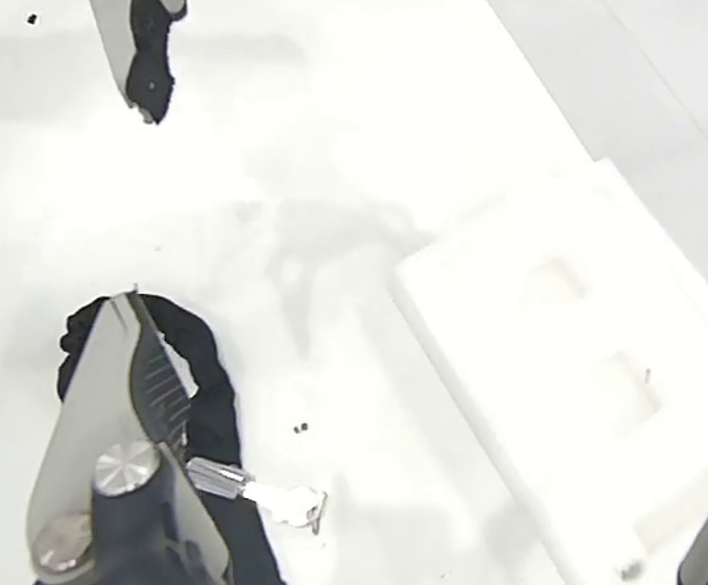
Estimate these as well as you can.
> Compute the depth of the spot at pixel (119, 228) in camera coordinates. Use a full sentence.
The spot at pixel (119, 228) sits 20 in from the camera.
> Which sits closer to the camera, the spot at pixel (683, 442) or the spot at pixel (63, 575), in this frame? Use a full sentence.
Between the spot at pixel (63, 575) and the spot at pixel (683, 442), the nearer to the camera turns out to be the spot at pixel (63, 575).
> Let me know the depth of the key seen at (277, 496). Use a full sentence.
The depth of the key seen at (277, 496) is 17 in.
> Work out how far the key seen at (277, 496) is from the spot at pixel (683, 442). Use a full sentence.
The key seen at (277, 496) and the spot at pixel (683, 442) sit about 11 in from each other.
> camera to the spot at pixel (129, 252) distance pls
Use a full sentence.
The spot at pixel (129, 252) has a depth from the camera of 20 in.
